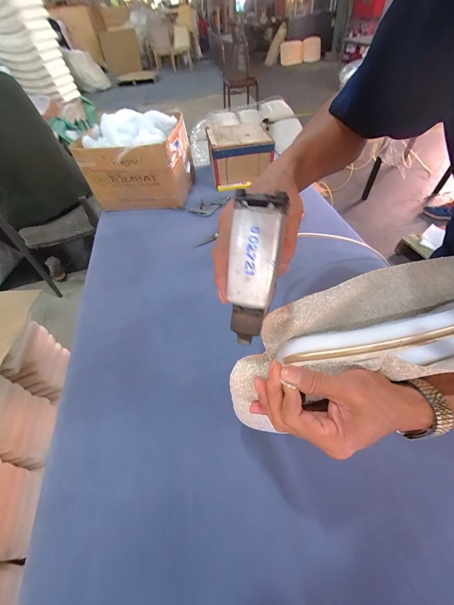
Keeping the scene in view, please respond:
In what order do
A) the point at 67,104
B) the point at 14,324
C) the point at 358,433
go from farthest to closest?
the point at 67,104
the point at 14,324
the point at 358,433

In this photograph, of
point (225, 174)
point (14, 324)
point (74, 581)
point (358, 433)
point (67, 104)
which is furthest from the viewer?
point (67, 104)

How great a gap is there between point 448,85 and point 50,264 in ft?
6.772

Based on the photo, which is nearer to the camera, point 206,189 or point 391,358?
point 391,358

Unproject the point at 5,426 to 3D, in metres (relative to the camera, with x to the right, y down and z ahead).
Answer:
(-0.680, 0.381, 0.722)

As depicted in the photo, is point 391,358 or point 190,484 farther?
point 190,484

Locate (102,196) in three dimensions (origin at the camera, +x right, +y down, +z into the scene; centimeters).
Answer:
(-41.8, -35.5, 78.8)

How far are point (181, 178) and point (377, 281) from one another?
2.290 ft

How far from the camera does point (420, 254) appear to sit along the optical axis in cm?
151.3

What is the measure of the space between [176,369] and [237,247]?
37.0 centimetres

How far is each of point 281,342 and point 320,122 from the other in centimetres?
28.7

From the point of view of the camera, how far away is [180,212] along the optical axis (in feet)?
2.576

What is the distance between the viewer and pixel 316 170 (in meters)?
0.302

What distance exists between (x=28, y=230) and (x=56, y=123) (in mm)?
854

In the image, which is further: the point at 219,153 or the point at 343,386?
the point at 219,153

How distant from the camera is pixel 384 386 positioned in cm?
21.2

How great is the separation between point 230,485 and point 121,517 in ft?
0.533

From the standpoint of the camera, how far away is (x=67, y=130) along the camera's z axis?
1.687 meters

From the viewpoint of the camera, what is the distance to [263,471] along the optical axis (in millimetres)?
380

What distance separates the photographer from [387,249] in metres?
1.793

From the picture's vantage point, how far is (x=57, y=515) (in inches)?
12.96

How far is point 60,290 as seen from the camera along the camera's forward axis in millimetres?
1686

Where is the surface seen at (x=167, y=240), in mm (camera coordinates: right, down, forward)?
(-184, -191, 730)
